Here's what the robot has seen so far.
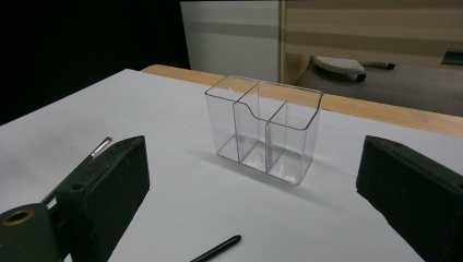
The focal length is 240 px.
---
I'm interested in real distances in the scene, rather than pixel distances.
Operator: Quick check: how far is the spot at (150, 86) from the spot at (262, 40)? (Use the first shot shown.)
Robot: 1.11 meters
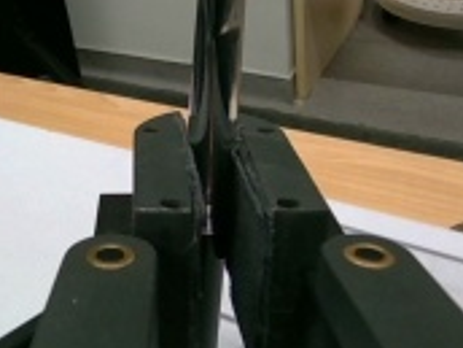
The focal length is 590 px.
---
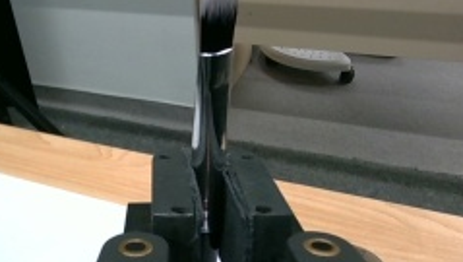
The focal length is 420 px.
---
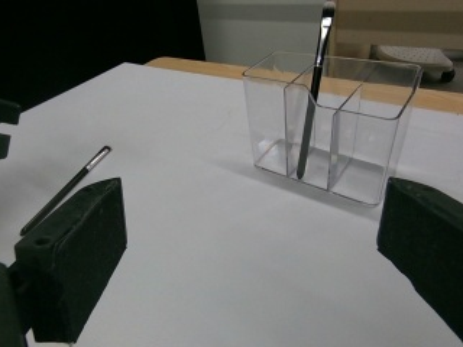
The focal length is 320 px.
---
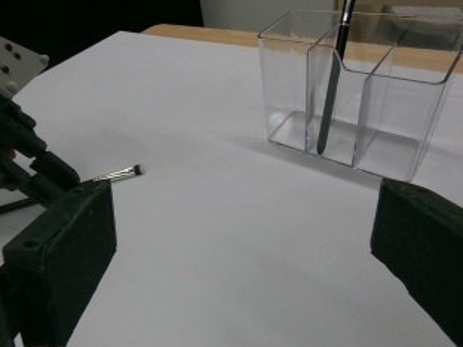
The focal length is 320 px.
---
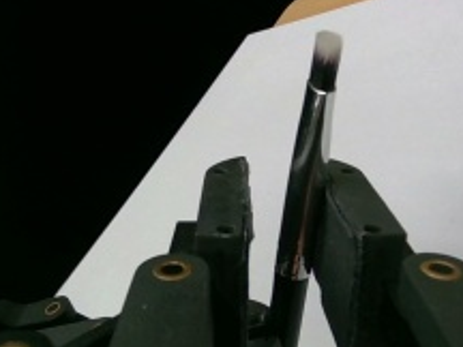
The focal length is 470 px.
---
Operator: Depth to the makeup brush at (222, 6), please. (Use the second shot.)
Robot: 0.09 meters
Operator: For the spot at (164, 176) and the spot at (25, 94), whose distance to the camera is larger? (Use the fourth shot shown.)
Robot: the spot at (25, 94)
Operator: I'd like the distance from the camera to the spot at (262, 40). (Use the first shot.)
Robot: 1.50 meters
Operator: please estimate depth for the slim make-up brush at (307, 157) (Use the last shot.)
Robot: 0.08 meters
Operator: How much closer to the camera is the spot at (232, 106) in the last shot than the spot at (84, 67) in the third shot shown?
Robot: 1.05 meters
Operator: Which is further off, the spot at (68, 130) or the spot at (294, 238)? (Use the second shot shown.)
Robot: the spot at (68, 130)
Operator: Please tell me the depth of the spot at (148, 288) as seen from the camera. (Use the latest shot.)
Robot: 0.07 meters
